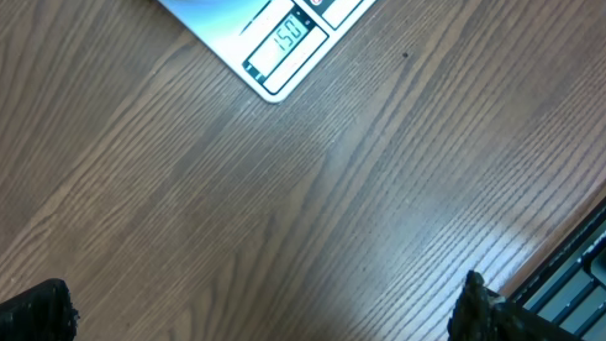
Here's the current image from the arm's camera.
Prompt: depth of the surface at [547, 119]
Response: 14.1 inches or so.

Prompt: Say how far the surface at [25, 52] is from the surface at [70, 232].
Response: Straight line: 6.6 inches.

Prompt: Say the depth of the surface at [70, 232].
Response: Somewhere near 13.7 inches.

Prompt: how far away is the surface at [335, 63] from the camera in this shot
Response: 13.7 inches.

